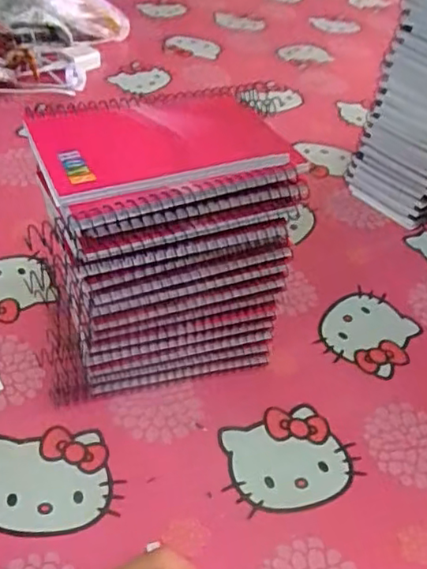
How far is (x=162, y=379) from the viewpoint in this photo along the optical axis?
0.425 m

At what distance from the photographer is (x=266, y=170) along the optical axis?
1.136 feet

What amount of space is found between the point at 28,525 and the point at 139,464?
0.075 meters

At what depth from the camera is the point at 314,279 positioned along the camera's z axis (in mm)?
527

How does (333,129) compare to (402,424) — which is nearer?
(402,424)

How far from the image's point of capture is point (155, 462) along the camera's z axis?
15.05 inches

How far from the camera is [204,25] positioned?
0.972 metres

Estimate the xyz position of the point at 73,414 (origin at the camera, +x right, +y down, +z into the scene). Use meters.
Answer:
(-0.094, 0.087, 0.402)

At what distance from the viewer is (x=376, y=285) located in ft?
1.753

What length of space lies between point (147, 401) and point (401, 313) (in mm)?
229

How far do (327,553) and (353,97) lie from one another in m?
0.610

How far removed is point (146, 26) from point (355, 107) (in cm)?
37.7

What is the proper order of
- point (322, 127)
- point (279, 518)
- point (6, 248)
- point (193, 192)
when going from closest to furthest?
point (193, 192) < point (279, 518) < point (6, 248) < point (322, 127)

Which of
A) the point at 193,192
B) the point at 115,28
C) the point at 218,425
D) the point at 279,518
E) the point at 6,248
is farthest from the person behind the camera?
the point at 115,28

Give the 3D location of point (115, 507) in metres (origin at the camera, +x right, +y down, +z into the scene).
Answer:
(-0.059, 0.134, 0.358)

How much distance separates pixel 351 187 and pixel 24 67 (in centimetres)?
40.0

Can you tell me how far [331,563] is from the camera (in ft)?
1.134

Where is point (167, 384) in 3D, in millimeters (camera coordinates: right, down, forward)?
(-32, 71, 428)

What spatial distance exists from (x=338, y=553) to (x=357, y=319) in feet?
0.666

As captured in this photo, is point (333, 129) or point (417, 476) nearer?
point (417, 476)

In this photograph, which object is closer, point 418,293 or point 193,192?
point 193,192

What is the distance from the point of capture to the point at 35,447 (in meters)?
0.383

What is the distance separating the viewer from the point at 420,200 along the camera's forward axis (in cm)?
58.9
